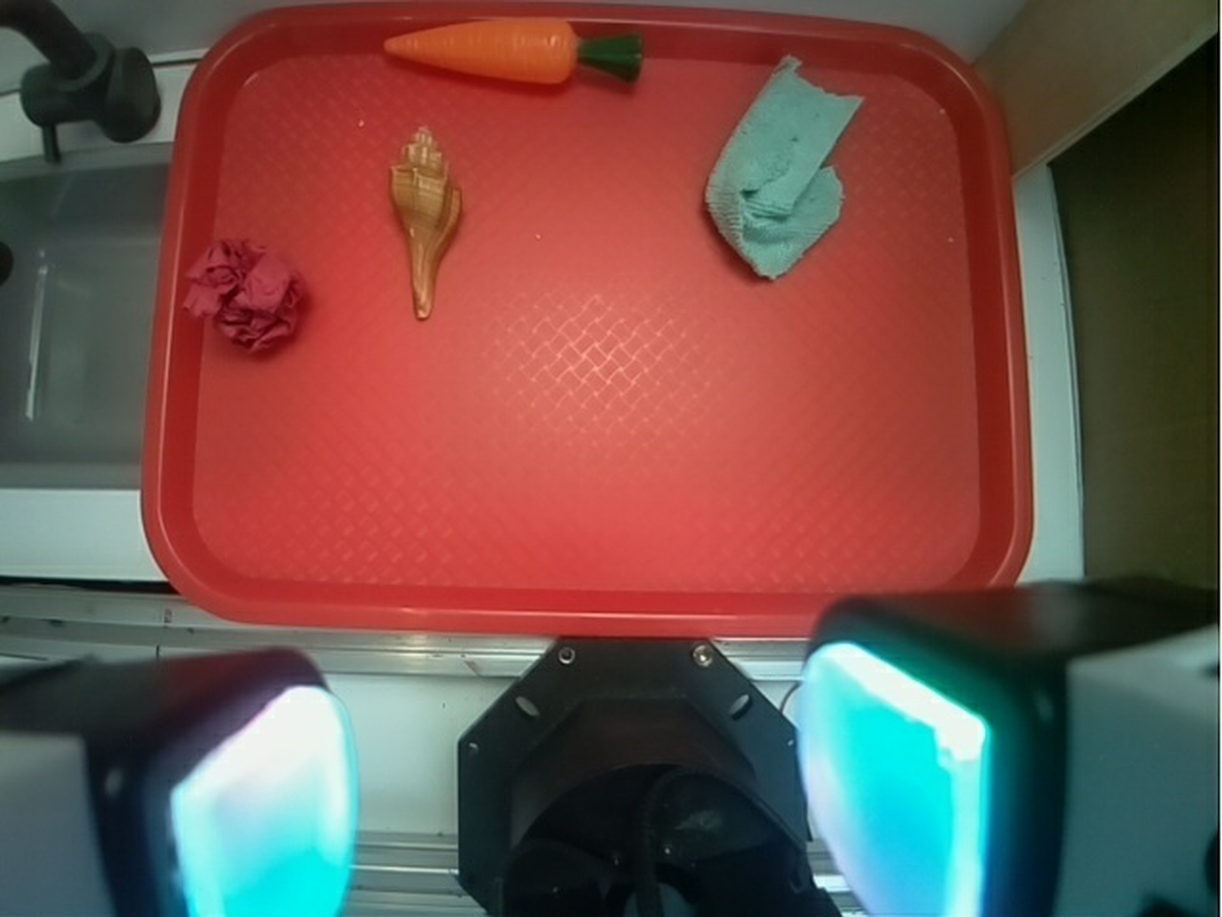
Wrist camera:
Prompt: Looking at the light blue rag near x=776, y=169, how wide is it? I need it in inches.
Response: About 2.4 inches

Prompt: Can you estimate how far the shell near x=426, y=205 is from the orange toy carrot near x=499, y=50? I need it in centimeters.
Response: About 8.7 centimeters

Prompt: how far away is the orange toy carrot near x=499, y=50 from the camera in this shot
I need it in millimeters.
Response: About 288 millimeters

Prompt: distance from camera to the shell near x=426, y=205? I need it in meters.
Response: About 0.274 meters

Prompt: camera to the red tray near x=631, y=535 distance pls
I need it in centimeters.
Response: About 29.0 centimeters

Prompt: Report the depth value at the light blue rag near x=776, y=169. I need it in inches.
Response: About 11.1 inches

